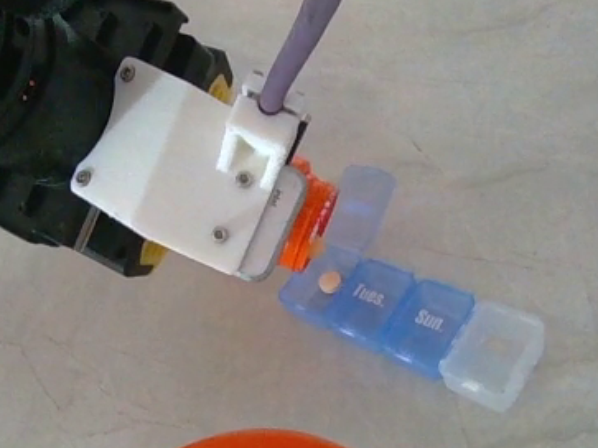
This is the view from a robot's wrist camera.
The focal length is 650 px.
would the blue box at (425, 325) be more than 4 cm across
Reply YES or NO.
NO
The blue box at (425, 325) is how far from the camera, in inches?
10.8 in, roughly.
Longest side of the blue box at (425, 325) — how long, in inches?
I make the blue box at (425, 325) about 1.5 in.
